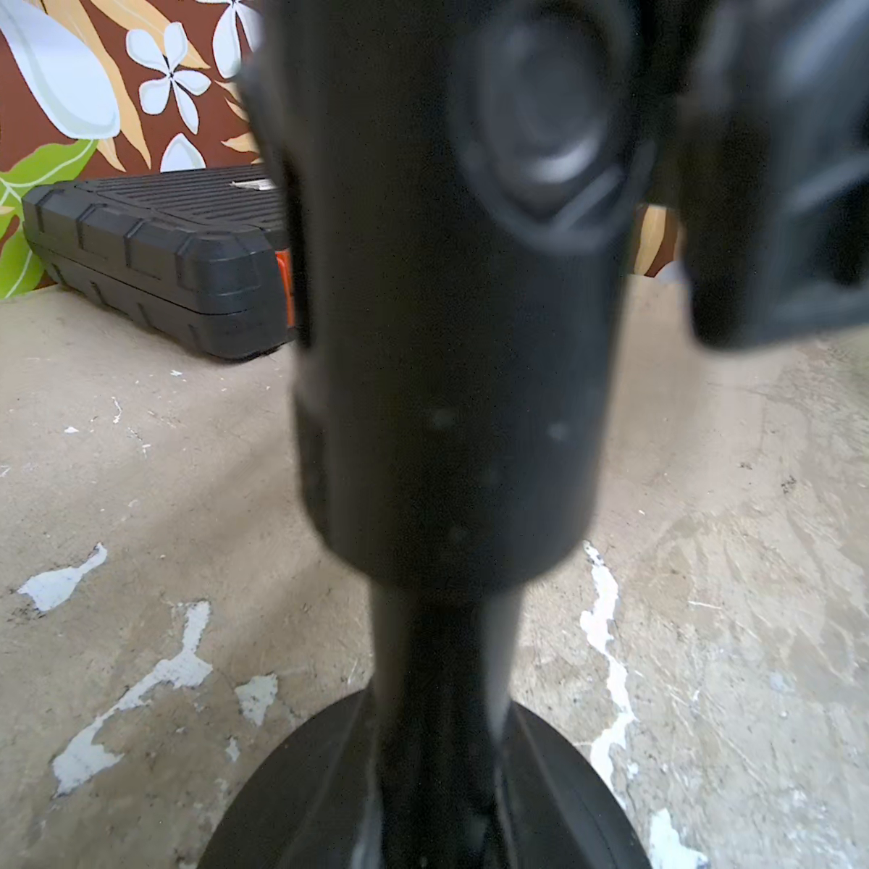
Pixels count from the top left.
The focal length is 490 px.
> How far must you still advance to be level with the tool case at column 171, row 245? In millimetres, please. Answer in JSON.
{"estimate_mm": 260}
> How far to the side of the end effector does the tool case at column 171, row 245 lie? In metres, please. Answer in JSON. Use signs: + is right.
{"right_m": -0.169}
